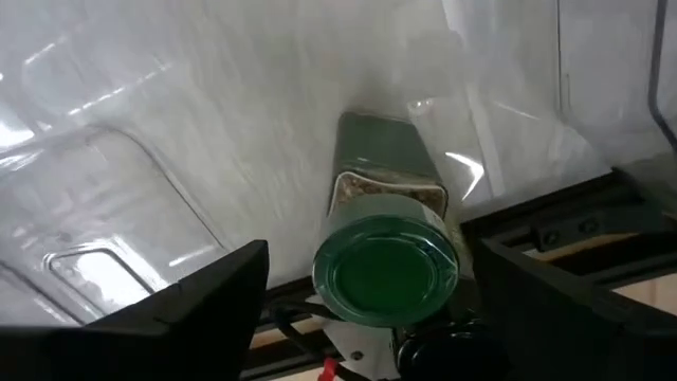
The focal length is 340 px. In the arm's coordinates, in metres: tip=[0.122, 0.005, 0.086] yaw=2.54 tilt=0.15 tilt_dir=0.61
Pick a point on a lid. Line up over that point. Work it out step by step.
Lid: at (386, 270)
Going straight down, the gripper lands at: (373, 253)
Gap right in the picture ≈ 0.004 m
Gap up in the picture ≈ -0.002 m
Picture right, in the arm's axes = (cos(yaw), sin(yaw)) = (cos(2.54), sin(2.54)) = (-0.824, 0.566)
Picture up, in the arm's axes = (-sin(yaw), cos(yaw)) = (-0.566, -0.824)
Move = gap right × picture right + gap up × picture up = 0.004 × (-0.824, 0.566) + (-0.002) × (-0.566, -0.824) = (-0.002, 0.004) m
Goal = tip + move = (0.122, 0.005) + (-0.002, 0.004) = (0.120, 0.009) m
Distance to move = √((-0.002)² + 0.004²) = 0.004 m
Lined up already (within 0.02 m)? 0.004 < 0.02, so yes
